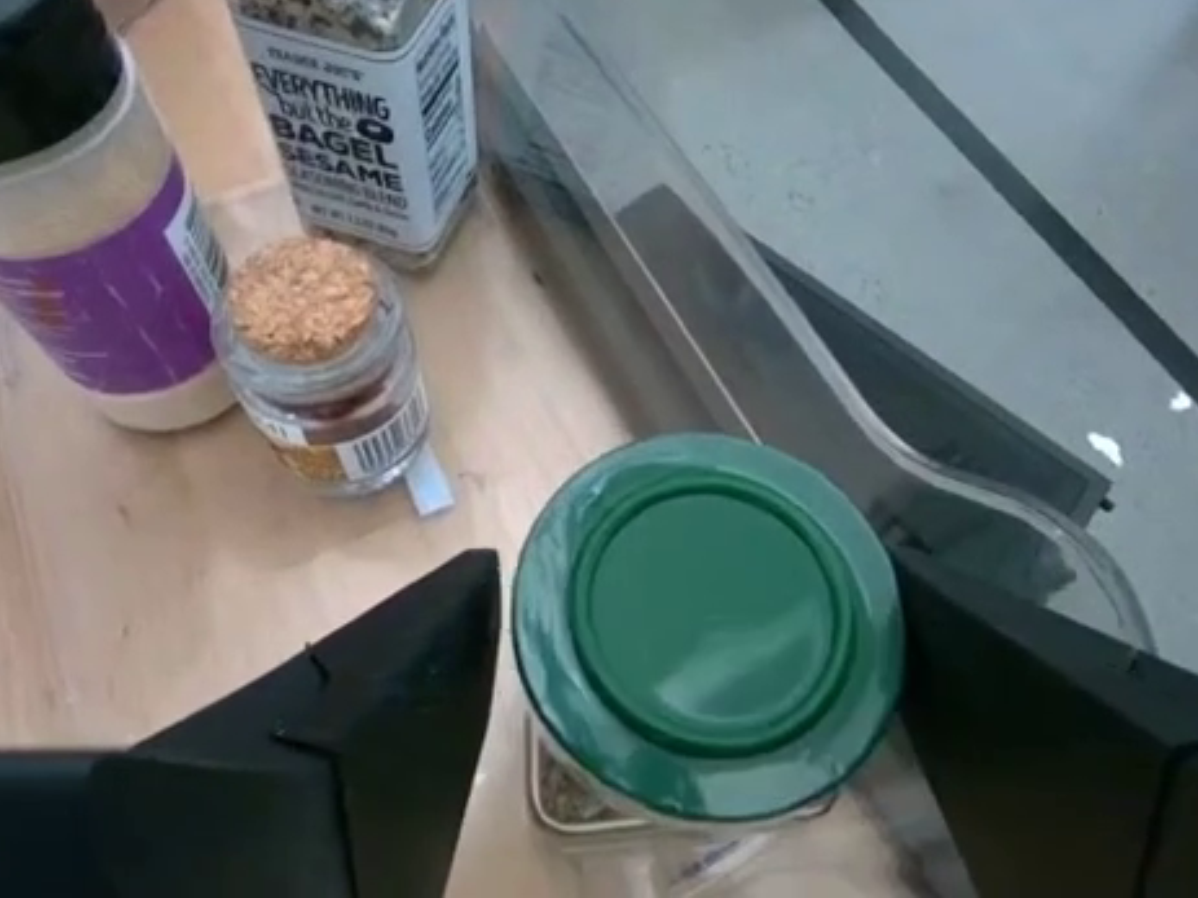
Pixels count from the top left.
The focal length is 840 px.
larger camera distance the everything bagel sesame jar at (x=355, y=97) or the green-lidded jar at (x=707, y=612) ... The everything bagel sesame jar.
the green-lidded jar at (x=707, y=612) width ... 0.042 meters.
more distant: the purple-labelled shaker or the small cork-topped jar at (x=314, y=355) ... The small cork-topped jar.
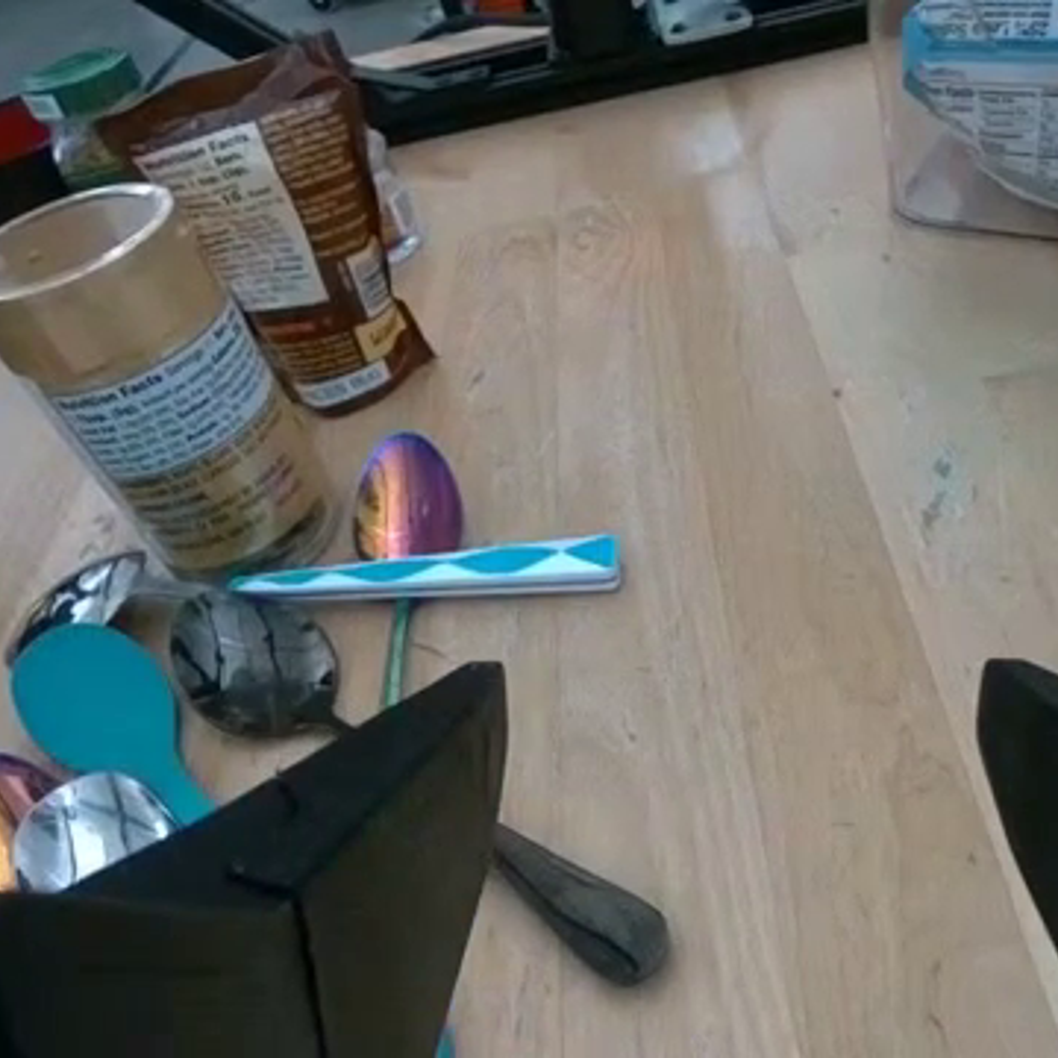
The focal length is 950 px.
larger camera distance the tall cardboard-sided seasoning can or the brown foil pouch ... The brown foil pouch.
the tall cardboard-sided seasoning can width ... 0.056 meters.
